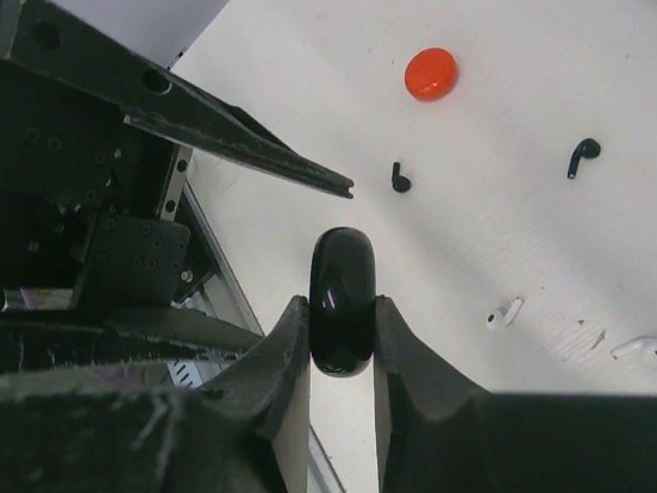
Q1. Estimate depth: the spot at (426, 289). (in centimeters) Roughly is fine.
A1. 39 centimeters

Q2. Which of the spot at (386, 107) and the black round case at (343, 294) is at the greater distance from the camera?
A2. the spot at (386, 107)

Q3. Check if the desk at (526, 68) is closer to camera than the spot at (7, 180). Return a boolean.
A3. false

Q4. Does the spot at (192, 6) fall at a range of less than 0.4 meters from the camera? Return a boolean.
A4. false

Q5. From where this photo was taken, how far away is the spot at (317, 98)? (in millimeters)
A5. 510 millimeters

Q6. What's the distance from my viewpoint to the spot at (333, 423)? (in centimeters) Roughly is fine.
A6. 40 centimeters

